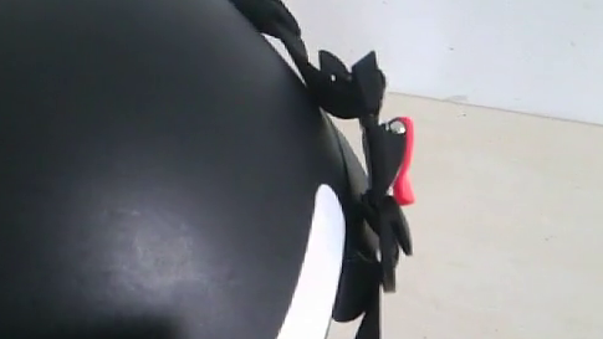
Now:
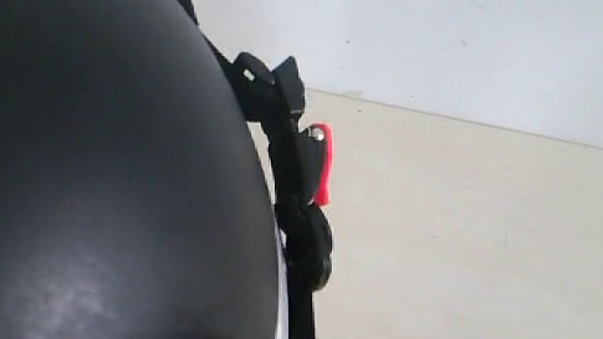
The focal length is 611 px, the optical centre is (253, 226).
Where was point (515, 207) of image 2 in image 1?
out of view
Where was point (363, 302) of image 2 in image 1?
[471, 303]
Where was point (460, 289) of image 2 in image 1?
[574, 291]
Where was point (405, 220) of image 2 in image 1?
[514, 221]
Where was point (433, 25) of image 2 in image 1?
[539, 25]
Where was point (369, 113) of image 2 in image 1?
[474, 116]
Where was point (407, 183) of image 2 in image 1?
[515, 184]
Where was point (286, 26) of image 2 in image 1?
[388, 36]
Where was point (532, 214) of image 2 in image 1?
out of view
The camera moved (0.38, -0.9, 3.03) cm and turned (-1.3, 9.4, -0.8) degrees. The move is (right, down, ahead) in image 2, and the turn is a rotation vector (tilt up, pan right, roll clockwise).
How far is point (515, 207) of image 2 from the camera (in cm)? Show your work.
In image 1: out of view, so can't triangulate
Estimated depth ≈ 57.0 cm
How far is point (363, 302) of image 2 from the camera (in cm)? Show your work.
In image 1: (471, 303)
Lens distortion: small
Without the rotation = (471, 303) rotated by (1.3, -9.4, 0.8) degrees = (362, 288)
Disparity in y = 288 - 302 = -14 px
Pixels from centre = 288 - 226 = 62 px
Depth = (focal length × move down - pixels from centre × move ahead) / disparity = (611 × (-0.9) - 62 × 3.03) / (-14) = (-549.9 - 187.86) / (-14) = -737.76 / (-14) = 52.7 cm
